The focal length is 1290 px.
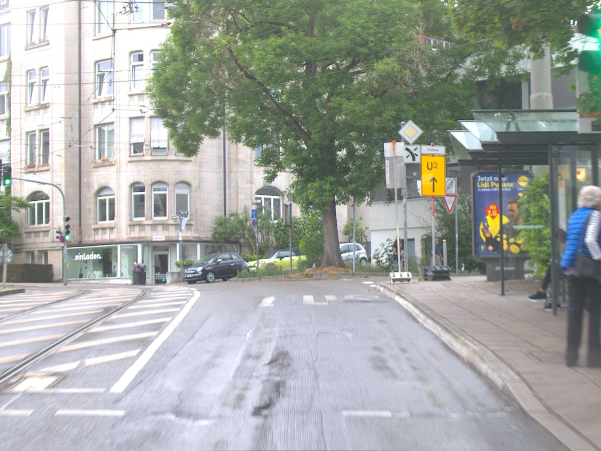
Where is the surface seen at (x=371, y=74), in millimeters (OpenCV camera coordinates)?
(2531, -5383, 46065)

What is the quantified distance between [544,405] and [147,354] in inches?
213

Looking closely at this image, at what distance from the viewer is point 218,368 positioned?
1311 centimetres

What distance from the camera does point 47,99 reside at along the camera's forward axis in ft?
253

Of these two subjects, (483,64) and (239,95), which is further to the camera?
(239,95)

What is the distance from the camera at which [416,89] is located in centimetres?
4848

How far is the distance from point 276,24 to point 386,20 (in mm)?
4691

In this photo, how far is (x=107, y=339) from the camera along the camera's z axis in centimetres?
1584

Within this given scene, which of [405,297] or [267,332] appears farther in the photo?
[405,297]

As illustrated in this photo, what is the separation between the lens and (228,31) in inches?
1857

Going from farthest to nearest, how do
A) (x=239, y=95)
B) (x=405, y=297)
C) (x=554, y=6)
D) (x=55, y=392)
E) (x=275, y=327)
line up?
(x=239, y=95), (x=405, y=297), (x=275, y=327), (x=554, y=6), (x=55, y=392)

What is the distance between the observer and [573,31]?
617 inches

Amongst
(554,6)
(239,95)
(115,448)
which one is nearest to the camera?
(115,448)

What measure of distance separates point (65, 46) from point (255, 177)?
13866 mm

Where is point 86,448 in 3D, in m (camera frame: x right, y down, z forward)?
(-1.45, 1.51, 8.75)

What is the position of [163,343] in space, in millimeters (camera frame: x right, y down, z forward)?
(-1620, 1391, 15245)

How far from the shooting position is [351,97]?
152 ft

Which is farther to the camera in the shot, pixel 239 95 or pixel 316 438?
pixel 239 95

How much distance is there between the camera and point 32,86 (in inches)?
3084

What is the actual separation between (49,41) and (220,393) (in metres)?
68.5

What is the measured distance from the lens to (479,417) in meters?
9.82

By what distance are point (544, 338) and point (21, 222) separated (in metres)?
64.7

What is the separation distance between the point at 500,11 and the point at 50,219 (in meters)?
62.8
